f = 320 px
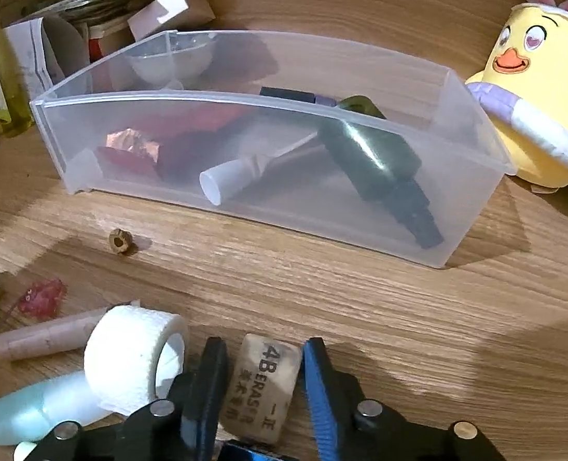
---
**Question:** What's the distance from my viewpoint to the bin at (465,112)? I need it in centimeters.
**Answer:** 16.9

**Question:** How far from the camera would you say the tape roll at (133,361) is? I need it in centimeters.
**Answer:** 8.3

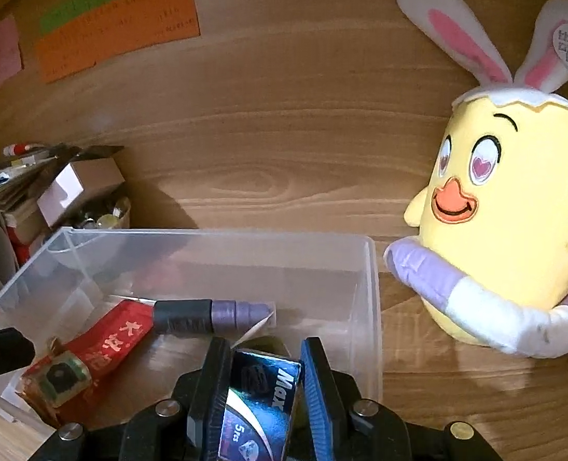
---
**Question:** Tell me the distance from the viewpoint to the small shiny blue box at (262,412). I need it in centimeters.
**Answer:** 9.7

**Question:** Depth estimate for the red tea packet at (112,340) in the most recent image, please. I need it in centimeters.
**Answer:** 21.1

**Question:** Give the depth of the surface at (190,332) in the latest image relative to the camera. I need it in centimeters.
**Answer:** 21.5

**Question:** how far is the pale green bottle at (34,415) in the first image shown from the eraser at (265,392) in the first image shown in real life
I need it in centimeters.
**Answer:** 9.5

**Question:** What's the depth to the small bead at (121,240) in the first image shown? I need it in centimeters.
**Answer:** 16.0

